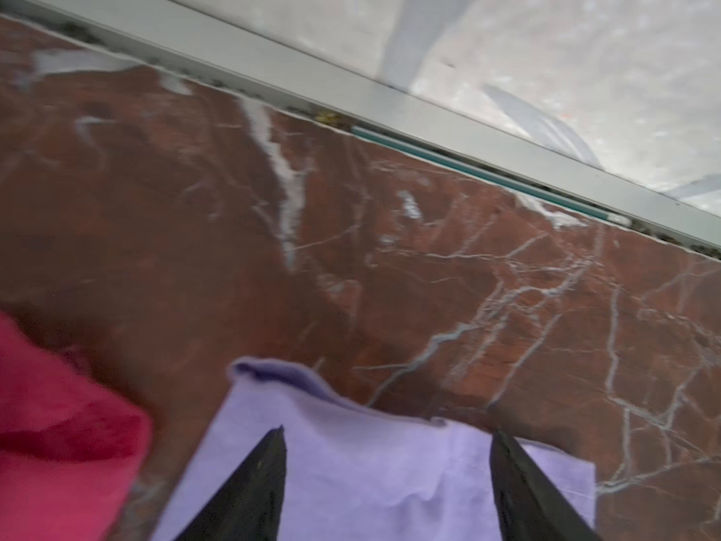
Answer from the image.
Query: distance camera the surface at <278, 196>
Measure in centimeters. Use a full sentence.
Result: In camera coordinates, the surface at <278, 196> has a depth of 13.5 centimetres.
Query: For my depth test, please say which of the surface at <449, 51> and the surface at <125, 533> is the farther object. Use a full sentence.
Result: As for the surface at <449, 51> and the surface at <125, 533>, the farther away is the surface at <449, 51>.
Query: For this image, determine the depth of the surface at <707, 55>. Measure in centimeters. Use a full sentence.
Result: From the lens, the surface at <707, 55> is about 11.6 centimetres away.
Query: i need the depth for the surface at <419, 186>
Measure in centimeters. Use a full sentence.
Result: The surface at <419, 186> lies at roughly 14.7 centimetres from the camera.
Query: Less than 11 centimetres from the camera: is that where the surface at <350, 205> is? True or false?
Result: false
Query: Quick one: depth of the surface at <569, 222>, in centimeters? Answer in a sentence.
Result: The distance between the camera and the surface at <569, 222> comes out to 16.4 centimetres.
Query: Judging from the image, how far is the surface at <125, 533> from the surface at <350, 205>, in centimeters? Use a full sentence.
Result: The real-world distance between the surface at <125, 533> and the surface at <350, 205> is approximately 13.1 centimetres.
